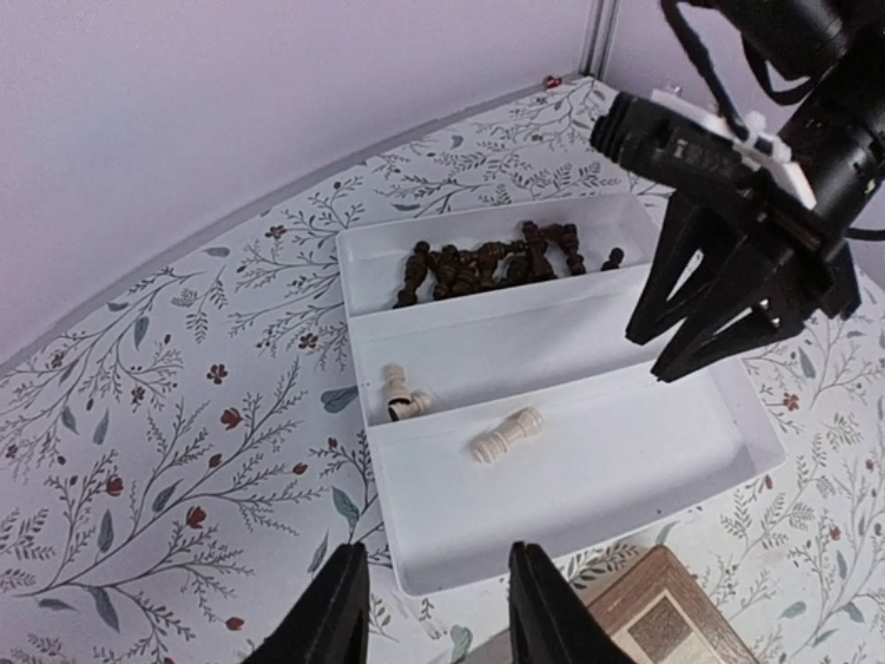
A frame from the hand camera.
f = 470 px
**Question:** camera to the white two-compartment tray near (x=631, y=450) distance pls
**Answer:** 29.3 cm.

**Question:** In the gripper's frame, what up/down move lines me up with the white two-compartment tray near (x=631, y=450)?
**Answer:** Down: 11.5 cm.

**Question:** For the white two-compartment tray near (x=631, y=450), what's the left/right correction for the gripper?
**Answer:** Right: 12.9 cm.

